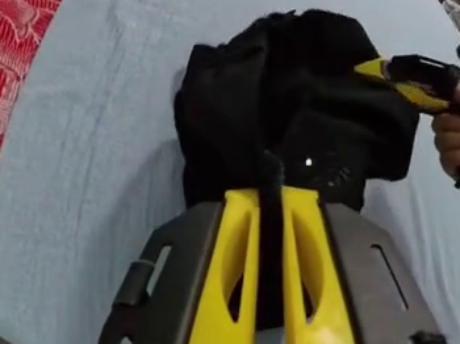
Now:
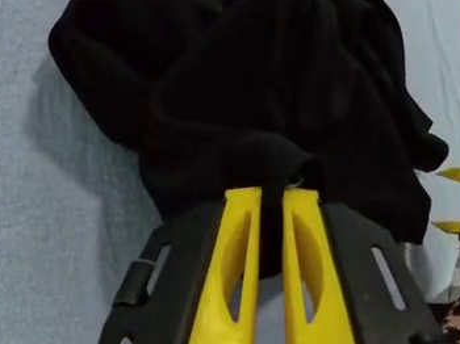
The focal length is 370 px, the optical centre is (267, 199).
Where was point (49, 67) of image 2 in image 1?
[182, 152]
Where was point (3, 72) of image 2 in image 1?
[149, 150]
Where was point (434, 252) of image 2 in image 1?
out of view
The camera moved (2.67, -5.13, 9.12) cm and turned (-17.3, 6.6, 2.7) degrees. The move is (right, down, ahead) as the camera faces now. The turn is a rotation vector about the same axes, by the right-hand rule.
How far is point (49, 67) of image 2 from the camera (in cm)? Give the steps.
In image 1: (182, 152)
Lens distortion: too large to triangulate
Depth by eye ≈ 22.9 cm
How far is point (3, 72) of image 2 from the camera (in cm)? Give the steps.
In image 1: (149, 150)
Lens distortion: too large to triangulate
Depth by eye ≈ 20.9 cm
